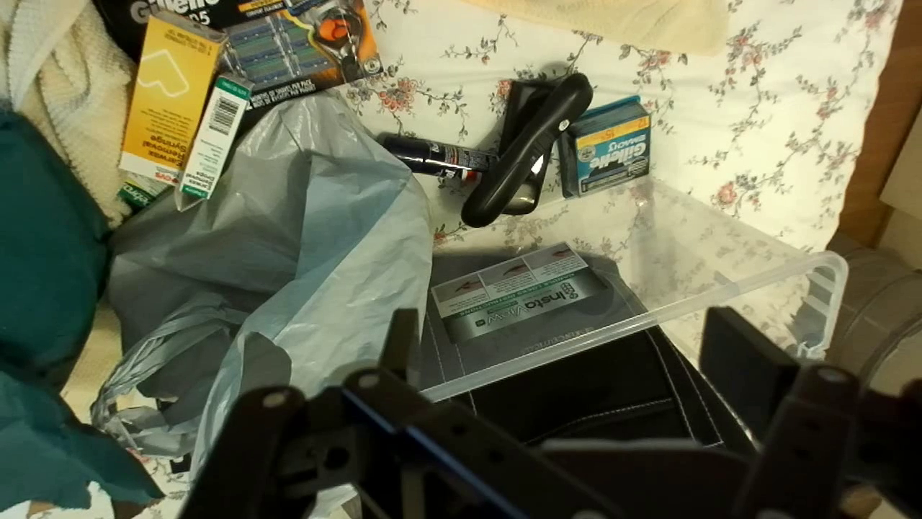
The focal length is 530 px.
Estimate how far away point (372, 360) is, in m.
0.432
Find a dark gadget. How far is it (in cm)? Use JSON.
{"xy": [521, 109], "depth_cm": 56.0}
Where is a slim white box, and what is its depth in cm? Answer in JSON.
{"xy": [215, 137], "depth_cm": 44.1}
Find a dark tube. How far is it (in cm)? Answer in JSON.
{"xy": [435, 155], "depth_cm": 55.8}
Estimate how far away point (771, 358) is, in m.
0.126
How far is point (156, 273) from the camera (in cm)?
48.7
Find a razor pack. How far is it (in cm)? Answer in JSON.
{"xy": [288, 54], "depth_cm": 46.8}
